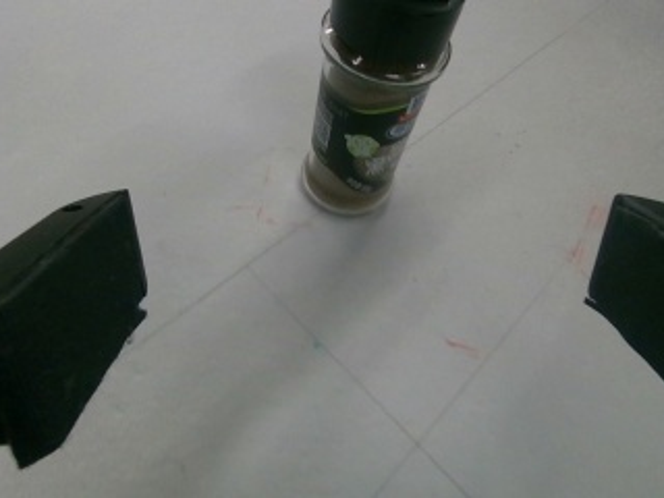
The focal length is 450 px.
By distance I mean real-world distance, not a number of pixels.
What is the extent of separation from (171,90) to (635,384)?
0.25 metres

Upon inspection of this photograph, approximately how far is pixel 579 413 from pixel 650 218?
12.5cm

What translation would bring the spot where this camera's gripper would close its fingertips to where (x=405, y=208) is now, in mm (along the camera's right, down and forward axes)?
(27, -14, 99)

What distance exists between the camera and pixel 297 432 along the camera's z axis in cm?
15.2

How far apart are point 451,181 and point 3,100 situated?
0.692 ft

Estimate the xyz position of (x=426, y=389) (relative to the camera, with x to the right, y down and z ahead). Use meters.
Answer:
(0.035, 0.052, 0.166)

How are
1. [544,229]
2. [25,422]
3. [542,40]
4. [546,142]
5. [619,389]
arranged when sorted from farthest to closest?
[542,40] → [546,142] → [544,229] → [619,389] → [25,422]

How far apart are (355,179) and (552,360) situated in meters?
0.11

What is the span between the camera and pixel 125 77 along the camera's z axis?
224 mm

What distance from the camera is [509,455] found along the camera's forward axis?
158 millimetres

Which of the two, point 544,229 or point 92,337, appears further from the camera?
point 544,229

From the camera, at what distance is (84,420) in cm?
14.5

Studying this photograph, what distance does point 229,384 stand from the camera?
15.7cm

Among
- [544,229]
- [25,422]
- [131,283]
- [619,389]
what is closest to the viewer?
[25,422]

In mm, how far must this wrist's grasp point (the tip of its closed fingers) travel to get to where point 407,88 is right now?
58

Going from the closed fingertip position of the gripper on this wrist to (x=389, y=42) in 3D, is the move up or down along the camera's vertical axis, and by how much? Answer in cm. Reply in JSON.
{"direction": "up", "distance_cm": 5.6}

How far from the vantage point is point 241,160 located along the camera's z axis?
208 mm

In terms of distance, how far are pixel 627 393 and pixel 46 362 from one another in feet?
0.65

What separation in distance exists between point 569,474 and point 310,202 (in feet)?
0.47

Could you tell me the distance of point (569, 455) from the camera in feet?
0.53

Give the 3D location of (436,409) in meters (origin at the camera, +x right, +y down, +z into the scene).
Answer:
(0.038, 0.058, 0.162)

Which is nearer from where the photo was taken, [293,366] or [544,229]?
[293,366]

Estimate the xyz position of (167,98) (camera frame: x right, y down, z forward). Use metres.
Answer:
(-0.081, -0.074, 0.221)

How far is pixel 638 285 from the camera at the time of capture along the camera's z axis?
0.248 feet

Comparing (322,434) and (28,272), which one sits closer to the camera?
(28,272)

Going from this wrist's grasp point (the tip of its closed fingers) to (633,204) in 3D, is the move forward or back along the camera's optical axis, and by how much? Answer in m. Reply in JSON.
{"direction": "back", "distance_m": 0.031}

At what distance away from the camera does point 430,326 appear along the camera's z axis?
179 millimetres
